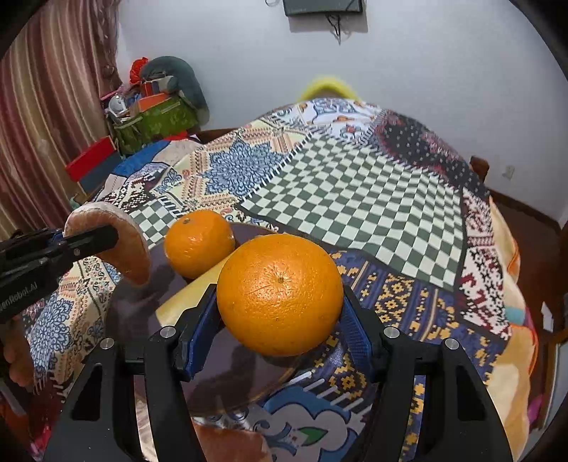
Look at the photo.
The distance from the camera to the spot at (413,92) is 81 cm.
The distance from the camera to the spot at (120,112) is 116 cm.
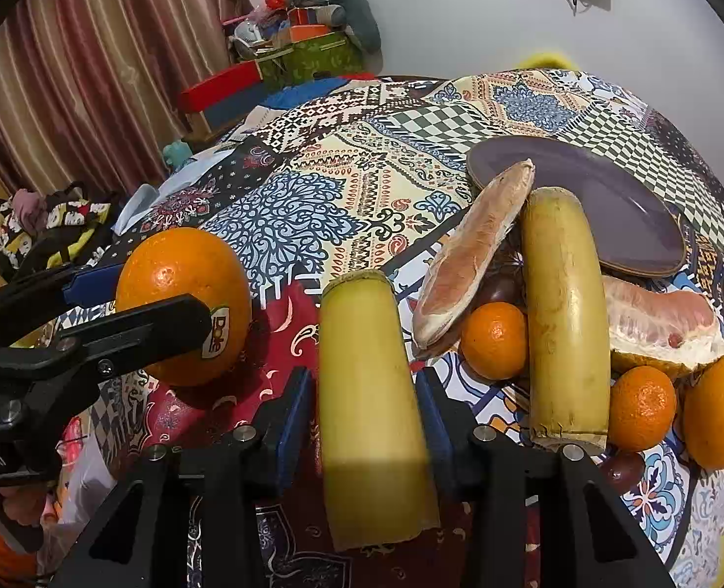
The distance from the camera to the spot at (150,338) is 7 cm.
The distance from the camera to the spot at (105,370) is 6 cm.
